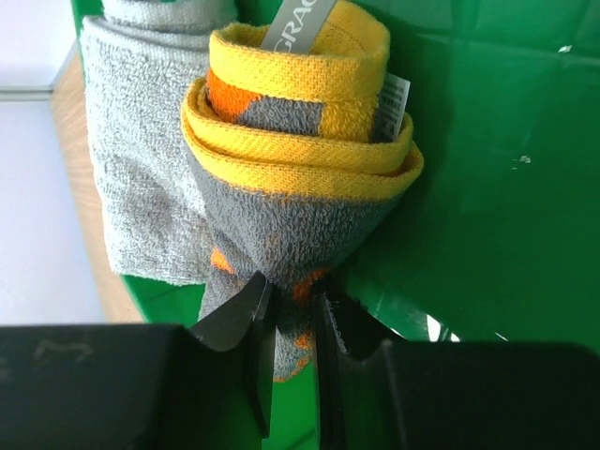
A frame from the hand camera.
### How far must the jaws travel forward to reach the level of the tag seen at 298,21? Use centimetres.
About 3.8 cm, forward only.

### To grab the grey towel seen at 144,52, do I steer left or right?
Pretty sure it's left.

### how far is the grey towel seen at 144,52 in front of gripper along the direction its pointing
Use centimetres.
5.9 cm more.

